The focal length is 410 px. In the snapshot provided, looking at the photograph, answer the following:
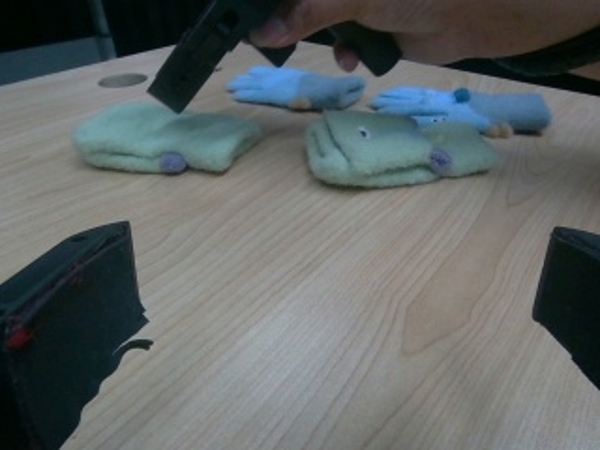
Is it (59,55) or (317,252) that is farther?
(59,55)

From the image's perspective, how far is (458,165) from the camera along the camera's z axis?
254mm

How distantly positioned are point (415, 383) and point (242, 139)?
192mm

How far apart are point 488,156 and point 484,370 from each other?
15.9cm

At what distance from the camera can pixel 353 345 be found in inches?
6.14

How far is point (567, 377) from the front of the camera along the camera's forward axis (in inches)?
5.70

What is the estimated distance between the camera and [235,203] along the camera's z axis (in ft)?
0.774

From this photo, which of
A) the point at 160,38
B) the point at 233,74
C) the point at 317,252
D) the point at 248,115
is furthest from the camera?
the point at 160,38

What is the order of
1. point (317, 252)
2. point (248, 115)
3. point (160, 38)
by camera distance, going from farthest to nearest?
point (160, 38) → point (248, 115) → point (317, 252)

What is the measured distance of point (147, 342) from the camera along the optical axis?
15.6 centimetres

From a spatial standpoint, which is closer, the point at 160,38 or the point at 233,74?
the point at 233,74

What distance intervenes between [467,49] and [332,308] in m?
0.168

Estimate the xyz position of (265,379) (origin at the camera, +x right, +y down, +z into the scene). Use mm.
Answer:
(-12, 55, 144)

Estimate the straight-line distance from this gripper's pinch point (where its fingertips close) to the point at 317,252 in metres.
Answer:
0.088

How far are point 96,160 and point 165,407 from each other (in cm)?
18.6

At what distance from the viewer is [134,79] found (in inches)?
16.84

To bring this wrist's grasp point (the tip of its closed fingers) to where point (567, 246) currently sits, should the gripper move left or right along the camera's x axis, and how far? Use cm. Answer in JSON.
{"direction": "right", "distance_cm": 4.5}

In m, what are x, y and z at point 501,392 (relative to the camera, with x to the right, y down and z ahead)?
(0.070, 0.058, 0.140)

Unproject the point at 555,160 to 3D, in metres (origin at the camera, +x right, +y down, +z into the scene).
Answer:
(0.177, -0.045, 0.280)

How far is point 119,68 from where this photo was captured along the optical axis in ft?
1.517

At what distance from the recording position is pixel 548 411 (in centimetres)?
13.5

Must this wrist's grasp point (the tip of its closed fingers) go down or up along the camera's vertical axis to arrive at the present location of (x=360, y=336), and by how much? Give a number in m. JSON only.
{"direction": "down", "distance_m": 0.036}

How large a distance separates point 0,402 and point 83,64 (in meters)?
1.790

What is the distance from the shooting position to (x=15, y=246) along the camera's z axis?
204 mm

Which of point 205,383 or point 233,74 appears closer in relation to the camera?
point 205,383

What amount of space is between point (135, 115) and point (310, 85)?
15.8 centimetres

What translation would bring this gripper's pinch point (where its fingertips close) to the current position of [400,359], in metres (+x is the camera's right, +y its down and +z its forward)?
(0.028, 0.042, 0.038)
